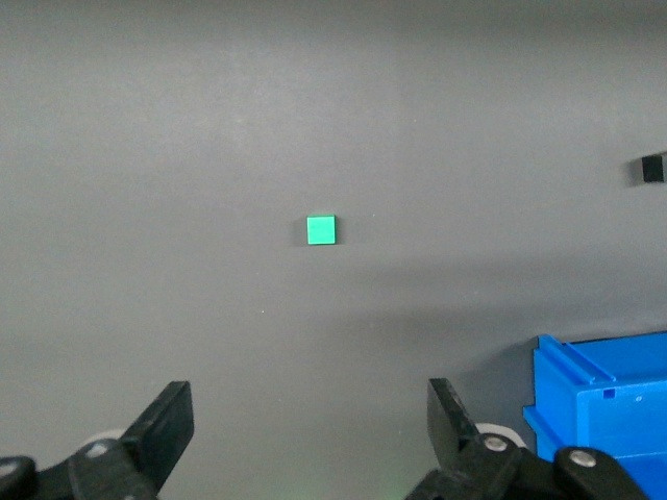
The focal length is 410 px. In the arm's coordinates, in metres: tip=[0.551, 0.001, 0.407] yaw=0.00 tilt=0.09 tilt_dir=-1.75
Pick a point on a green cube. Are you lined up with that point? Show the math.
Green cube: pixel (320, 224)
Where the gripper would land: (333, 247)
Error right in the picture ≈ -0.016 m
Error up in the picture ≈ 0.037 m
Picture right, in the arm's axes = (cos(yaw), sin(yaw)) = (cos(0.00), sin(0.00)) = (1.000, 0.000)
Picture up, in the arm's axes = (-sin(yaw), cos(yaw)) = (0.000, 1.000)
Move = error right × picture right + error up × picture up = -0.016 × (1.000, 0.000) + 0.037 × (0.000, 1.000) = (-0.016, 0.037) m
New position = tip + move = (0.551, 0.001) + (-0.016, 0.037) = (0.535, 0.038) m
Distance to move = √((-0.016)² + 0.037²) = 0.040 m
Lined up (within 0.02 m)? 0.040 ≥ 0.02, so no
